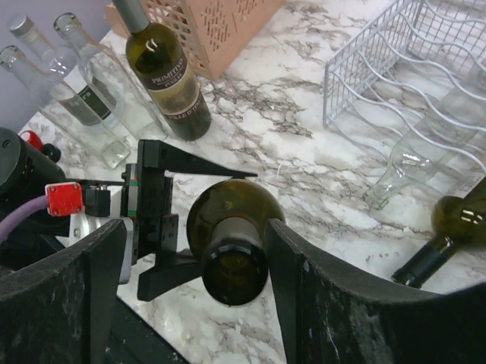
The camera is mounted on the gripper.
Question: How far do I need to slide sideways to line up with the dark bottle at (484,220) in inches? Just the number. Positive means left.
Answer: -12.1

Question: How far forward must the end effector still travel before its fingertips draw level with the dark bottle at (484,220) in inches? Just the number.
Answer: 4.5

